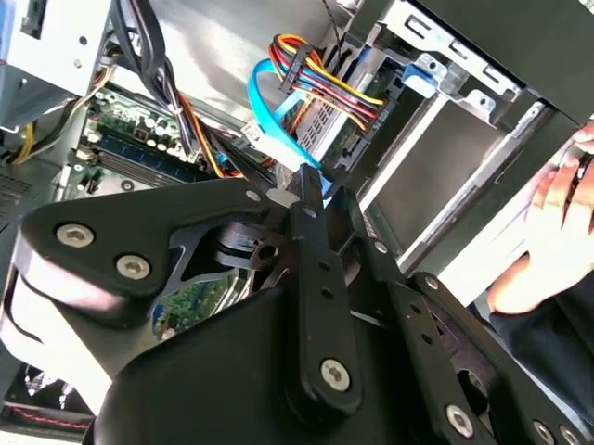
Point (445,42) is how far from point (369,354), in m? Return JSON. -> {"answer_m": 0.144}
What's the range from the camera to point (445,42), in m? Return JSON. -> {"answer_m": 0.161}
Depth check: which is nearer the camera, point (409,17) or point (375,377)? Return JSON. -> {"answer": "point (375,377)"}
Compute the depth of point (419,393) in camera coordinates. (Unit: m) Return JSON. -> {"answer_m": 0.069}
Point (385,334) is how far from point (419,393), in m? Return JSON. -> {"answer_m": 0.020}
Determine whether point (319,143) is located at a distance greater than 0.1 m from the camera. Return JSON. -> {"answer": true}
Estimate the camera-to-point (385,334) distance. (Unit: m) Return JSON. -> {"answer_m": 0.088}
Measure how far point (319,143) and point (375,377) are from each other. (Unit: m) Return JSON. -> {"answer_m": 0.156}
